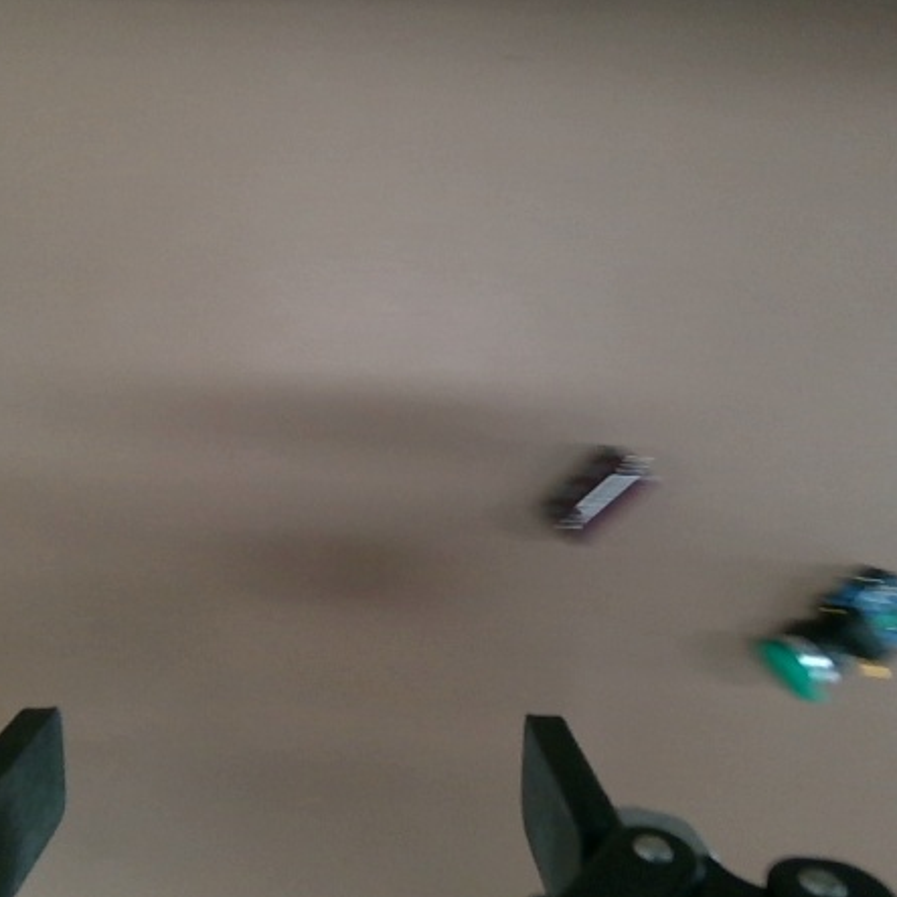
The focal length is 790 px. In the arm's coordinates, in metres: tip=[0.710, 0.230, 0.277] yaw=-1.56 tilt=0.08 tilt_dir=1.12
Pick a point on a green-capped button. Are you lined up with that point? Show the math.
Green-capped button: at (843, 634)
Where the gripper would land: (361, 510)
Error right in the image ≈ 0.254 m
Error up in the image ≈ -0.064 m
Image right, in the arm's axes = (cos(yaw), sin(yaw)) = (cos(-1.56), sin(-1.56)) = (0.011, -1.000)
Image up, in the arm's axes = (-sin(yaw), cos(yaw)) = (1.000, 0.011)
Move = error right × image right + error up × image up = 0.254 × (0.011, -1.000) + (-0.064) × (1.000, 0.011) = (-0.061, -0.255) m
Target = tip + move = (0.710, 0.230) + (-0.061, -0.255) = (0.649, -0.025) m
Distance to move = √((-0.061)² + (-0.255)²) = 0.262 m
Lined up (within 0.02 m)? 0.262 ≥ 0.02, so no
